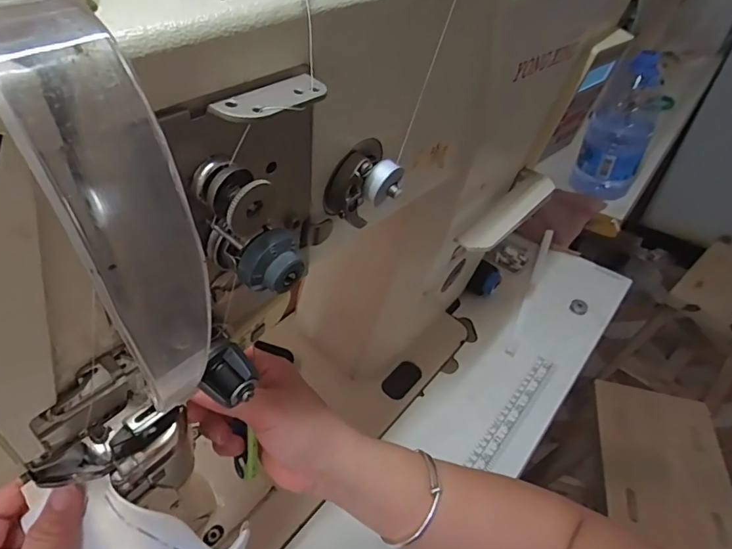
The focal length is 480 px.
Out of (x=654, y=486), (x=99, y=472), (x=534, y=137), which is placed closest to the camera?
(x=99, y=472)

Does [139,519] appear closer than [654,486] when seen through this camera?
Yes

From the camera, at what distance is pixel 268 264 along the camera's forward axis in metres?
0.157

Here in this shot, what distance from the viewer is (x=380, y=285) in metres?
0.445

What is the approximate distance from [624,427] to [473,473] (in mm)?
603

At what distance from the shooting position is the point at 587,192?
88.4cm

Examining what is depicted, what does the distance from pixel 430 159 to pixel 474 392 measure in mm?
335

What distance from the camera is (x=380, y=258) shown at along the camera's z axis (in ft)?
1.369

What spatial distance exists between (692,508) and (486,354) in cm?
46.3

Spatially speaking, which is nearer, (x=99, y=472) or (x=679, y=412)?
(x=99, y=472)

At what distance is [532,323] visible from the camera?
630 mm

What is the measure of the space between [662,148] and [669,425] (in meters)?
0.664

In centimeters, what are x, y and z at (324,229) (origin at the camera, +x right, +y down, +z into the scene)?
(-1.9, -2.1, 22.0)

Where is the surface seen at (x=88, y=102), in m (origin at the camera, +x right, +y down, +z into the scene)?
(-0.049, -0.030, 0.084)

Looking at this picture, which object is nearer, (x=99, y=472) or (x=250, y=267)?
(x=250, y=267)

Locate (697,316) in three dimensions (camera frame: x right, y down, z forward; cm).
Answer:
(77.3, 9.9, 114.1)

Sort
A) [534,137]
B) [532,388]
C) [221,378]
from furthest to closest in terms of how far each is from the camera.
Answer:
[532,388], [534,137], [221,378]

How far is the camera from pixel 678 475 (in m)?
0.787

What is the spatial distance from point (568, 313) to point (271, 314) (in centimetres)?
51.0

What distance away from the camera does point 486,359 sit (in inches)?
22.97

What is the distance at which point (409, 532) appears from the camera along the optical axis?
0.326m

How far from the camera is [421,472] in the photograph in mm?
334

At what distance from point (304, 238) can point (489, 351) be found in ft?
1.424
